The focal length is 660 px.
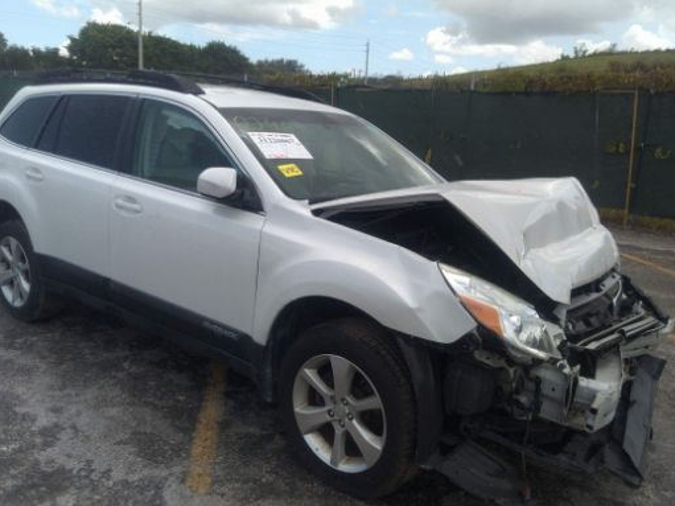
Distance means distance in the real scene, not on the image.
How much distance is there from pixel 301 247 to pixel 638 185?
28.0ft

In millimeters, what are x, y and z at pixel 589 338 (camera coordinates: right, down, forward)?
(1059, 360, 2810)

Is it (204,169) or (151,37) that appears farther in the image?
(151,37)

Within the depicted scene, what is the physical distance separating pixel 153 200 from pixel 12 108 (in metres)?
2.17

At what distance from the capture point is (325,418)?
2.91 m

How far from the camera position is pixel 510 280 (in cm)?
283

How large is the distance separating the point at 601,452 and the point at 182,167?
2455 mm

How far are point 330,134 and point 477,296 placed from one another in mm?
1789

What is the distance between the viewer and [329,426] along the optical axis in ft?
9.85

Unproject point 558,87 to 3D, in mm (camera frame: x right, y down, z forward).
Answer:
(3552, -2662, 10703)

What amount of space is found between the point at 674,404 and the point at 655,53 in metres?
32.5

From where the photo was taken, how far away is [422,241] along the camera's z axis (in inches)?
122

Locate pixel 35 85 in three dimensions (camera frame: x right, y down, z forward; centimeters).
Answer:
(-230, -127, 497)

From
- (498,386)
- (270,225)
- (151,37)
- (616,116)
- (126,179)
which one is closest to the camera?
(498,386)

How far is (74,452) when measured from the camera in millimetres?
3136

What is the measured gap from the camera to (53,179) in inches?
168

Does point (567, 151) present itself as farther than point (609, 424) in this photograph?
Yes

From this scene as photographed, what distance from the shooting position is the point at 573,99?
10.4 meters

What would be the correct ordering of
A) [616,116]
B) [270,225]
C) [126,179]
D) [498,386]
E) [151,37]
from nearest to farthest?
1. [498,386]
2. [270,225]
3. [126,179]
4. [616,116]
5. [151,37]

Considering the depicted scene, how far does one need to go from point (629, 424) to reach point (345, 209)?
1526 millimetres

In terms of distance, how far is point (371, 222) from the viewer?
3070 millimetres

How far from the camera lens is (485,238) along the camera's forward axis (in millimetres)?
2846

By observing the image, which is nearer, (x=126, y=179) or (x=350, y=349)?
(x=350, y=349)
